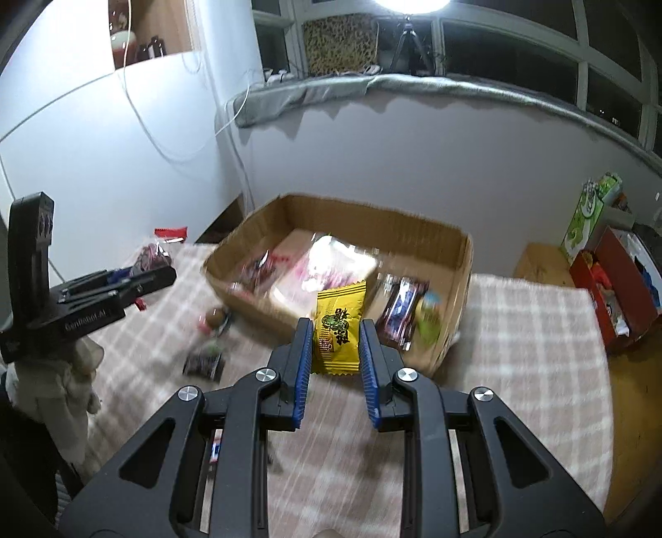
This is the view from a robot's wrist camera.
Between the point at (x=142, y=351) and the point at (x=488, y=209), what's closest to the camera?

the point at (x=142, y=351)

Work out how far the point at (x=500, y=174) is from the camera's viewpoint. [cm]

approx. 53.4 centimeters

So how far away from us is the point at (x=273, y=235) in this picture? [cm]

approx. 35.3 centimeters

Check if the point at (x=142, y=406) is closer to camera than the point at (x=244, y=164).

yes

From the camera, how far is the point at (x=358, y=54)? [cm]

approx. 91.3 centimeters

